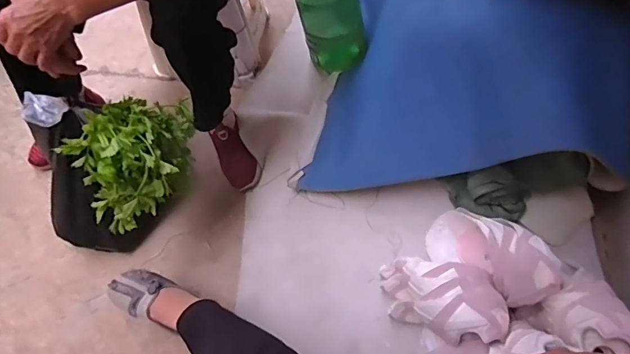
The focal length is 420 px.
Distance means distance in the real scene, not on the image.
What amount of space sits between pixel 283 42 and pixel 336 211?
570mm

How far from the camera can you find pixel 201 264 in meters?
0.95

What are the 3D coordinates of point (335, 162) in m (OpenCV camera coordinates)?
(0.049, -0.034, 0.989)

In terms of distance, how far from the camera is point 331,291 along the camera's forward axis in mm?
858

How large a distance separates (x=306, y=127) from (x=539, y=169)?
1.766 ft

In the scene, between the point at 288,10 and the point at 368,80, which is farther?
the point at 288,10

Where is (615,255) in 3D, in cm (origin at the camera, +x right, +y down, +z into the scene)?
(64.1, 16.7, 86.2)

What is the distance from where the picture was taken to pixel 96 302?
2.960 ft

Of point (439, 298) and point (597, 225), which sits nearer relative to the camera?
point (439, 298)

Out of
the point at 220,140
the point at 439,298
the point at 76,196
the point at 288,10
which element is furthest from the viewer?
the point at 288,10

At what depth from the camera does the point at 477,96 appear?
2.816 ft

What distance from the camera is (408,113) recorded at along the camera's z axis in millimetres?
939

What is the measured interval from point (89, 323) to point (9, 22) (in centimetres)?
57.4

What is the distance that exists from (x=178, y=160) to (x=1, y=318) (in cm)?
52.9

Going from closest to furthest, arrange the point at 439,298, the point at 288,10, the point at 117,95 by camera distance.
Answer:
the point at 439,298
the point at 117,95
the point at 288,10

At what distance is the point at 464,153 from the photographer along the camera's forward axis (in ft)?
2.92

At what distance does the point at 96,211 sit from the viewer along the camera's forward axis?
30.55 inches

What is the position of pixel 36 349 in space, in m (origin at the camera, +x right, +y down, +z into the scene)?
(-0.555, 0.347, 0.869)

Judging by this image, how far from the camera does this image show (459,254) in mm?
856

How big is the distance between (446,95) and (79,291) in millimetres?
879

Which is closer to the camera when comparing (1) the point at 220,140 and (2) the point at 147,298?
(2) the point at 147,298

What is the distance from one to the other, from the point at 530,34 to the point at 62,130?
91.1 centimetres

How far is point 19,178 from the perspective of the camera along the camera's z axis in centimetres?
107.2
